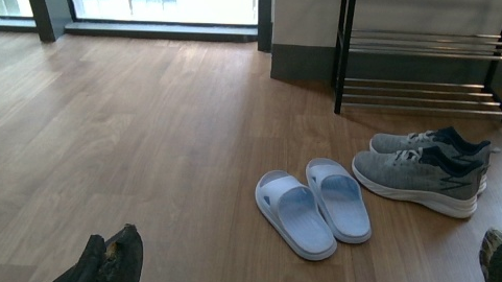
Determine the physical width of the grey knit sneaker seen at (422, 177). 0.110 m
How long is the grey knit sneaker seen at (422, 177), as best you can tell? 0.252 m
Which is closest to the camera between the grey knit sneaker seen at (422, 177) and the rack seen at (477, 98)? the grey knit sneaker
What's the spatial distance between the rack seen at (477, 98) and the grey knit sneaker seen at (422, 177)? 0.596 m
